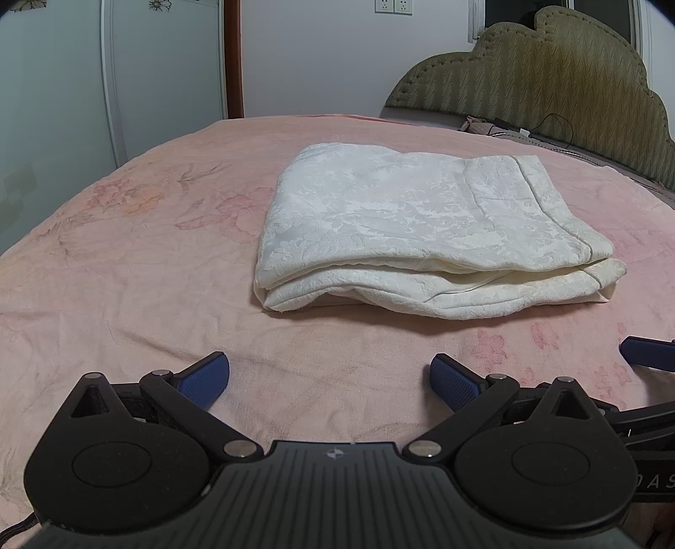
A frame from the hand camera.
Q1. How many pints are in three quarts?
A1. There are six pints in three quarts.

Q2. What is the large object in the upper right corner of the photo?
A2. It is the padded headboard of a bed.

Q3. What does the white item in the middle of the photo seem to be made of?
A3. It seems to be made of woven fabric with a faint pattern.

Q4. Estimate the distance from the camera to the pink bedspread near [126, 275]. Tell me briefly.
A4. That's 18.0 cm.

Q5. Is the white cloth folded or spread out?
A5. Folded.

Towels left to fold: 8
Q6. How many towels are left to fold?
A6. 8 towels.

